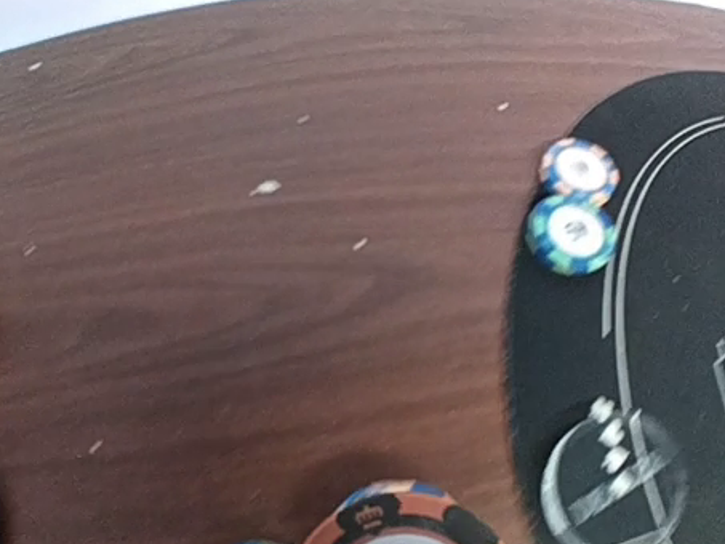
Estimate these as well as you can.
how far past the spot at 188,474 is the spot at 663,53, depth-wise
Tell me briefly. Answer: Around 13.6 cm deeper.
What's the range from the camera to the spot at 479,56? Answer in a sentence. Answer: I'd say 31.0 cm.
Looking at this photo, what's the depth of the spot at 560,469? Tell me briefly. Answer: 18.5 cm or so.
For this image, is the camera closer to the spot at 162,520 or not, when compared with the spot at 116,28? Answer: yes
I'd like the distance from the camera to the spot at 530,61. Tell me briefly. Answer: Close to 31.0 cm.
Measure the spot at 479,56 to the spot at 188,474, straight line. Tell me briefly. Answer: Looks like 27.9 cm.
